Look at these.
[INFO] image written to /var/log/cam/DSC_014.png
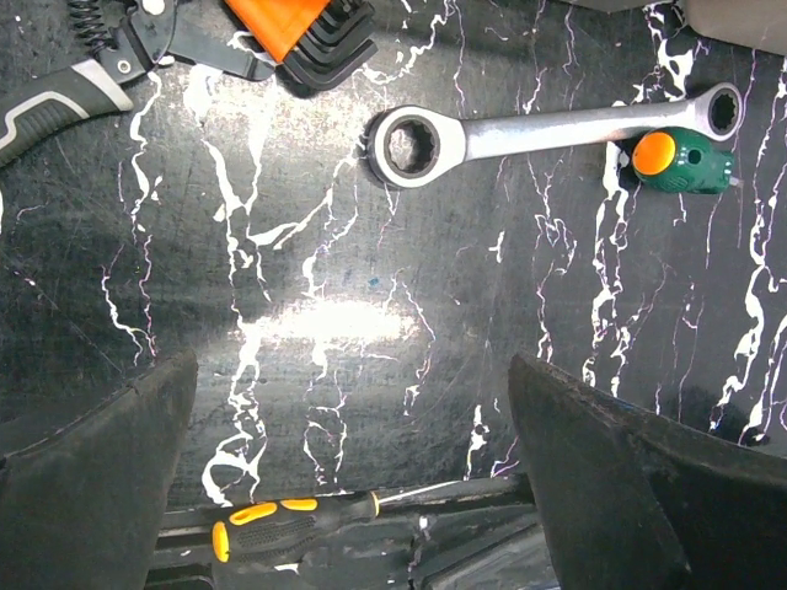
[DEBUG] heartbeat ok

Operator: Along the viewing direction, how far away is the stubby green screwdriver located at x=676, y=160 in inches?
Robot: 10.5
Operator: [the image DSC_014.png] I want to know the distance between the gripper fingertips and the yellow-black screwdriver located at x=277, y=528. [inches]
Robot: 5.4
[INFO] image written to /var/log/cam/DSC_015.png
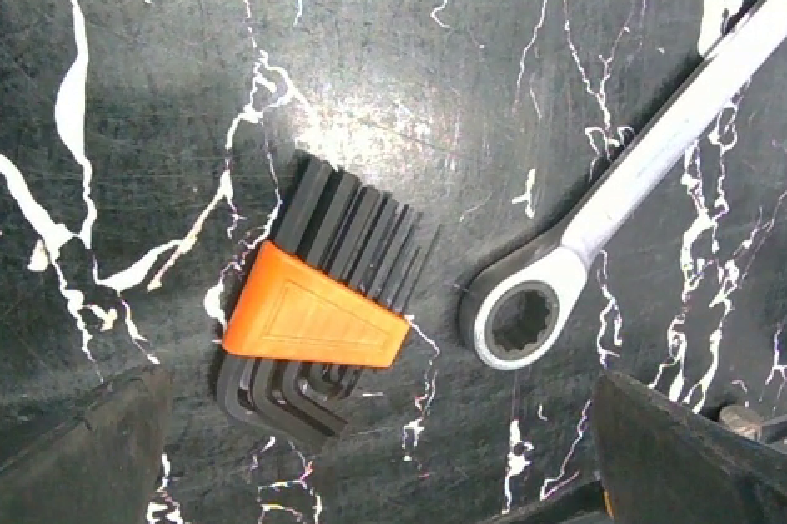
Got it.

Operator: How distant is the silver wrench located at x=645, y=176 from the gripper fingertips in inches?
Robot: 5.3
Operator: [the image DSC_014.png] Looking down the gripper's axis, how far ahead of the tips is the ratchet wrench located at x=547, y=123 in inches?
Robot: 6.2
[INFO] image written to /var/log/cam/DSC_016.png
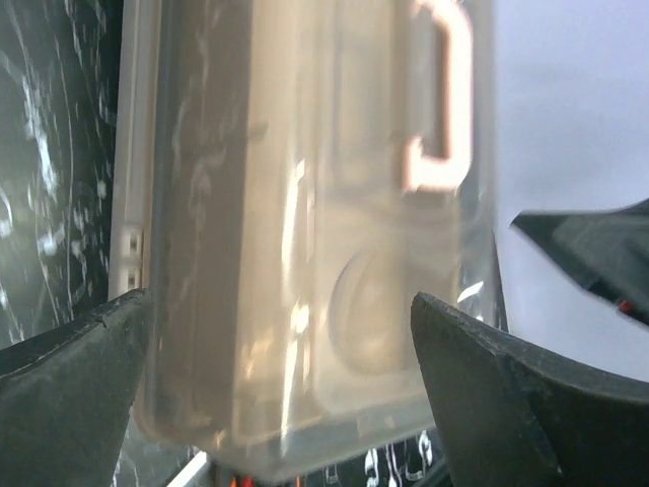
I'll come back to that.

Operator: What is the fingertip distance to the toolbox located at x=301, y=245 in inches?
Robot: 2.1
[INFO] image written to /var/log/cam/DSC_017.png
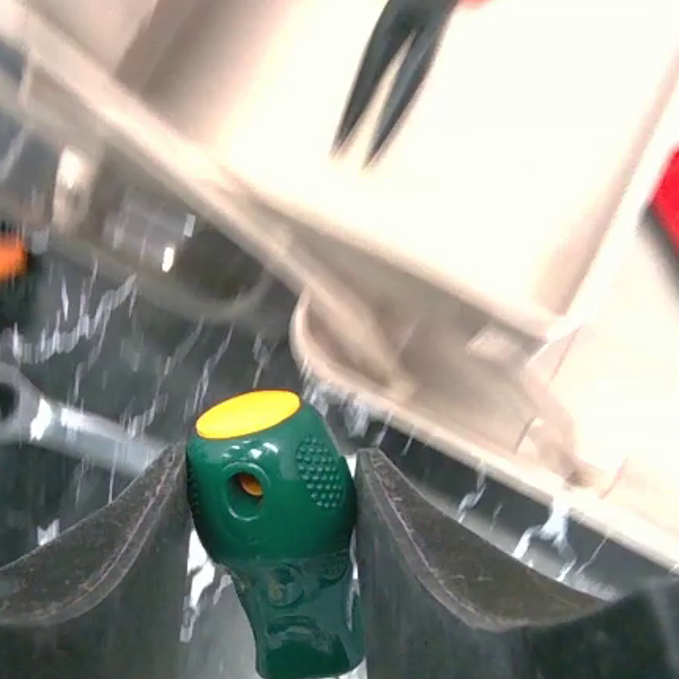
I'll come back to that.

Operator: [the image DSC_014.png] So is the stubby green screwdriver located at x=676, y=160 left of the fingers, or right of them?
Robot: right
